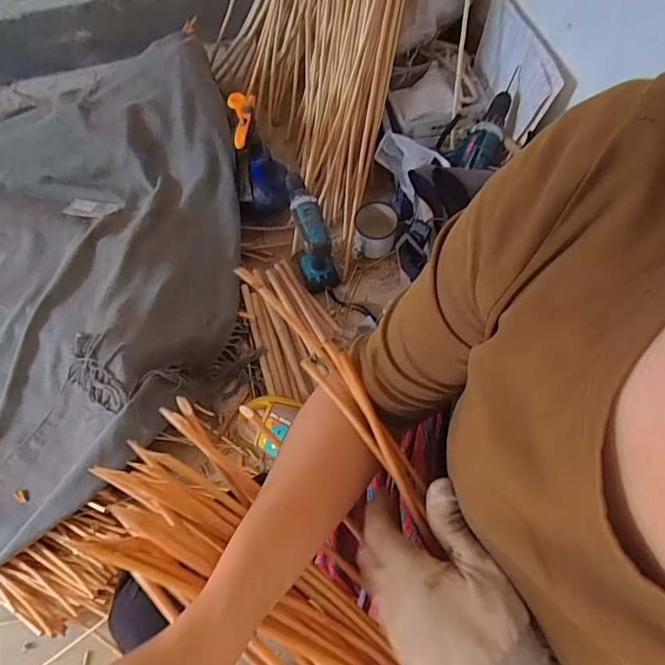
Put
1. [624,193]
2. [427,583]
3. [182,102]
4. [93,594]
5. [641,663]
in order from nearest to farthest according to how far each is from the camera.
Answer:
[624,193]
[641,663]
[427,583]
[93,594]
[182,102]

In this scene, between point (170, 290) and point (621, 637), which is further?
point (170, 290)

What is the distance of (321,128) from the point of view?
102.9 centimetres

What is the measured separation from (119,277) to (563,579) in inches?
33.48

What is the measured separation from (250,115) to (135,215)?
11.89 inches

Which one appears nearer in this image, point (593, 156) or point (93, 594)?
point (593, 156)

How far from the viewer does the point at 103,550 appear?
0.308m

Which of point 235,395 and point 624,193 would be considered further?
point 235,395

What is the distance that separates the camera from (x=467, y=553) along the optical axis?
1.042 feet

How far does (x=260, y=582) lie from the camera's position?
292 mm

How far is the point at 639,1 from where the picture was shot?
2.006ft

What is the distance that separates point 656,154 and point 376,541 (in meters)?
0.286

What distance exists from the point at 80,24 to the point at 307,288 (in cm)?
86.9

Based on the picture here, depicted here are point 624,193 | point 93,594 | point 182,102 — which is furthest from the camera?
point 182,102

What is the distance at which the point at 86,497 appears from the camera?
2.546 ft

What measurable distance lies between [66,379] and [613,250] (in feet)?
2.860

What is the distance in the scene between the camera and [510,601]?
0.977ft

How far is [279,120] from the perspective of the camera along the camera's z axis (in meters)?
1.260

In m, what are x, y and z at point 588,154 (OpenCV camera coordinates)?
(0.111, -0.077, 0.204)

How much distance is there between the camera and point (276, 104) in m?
1.202

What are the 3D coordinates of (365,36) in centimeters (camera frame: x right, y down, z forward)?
(7.1, -64.0, 100.9)

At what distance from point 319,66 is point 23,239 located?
719mm

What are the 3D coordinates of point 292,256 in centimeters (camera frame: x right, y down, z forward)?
(-8.8, -16.9, 103.1)
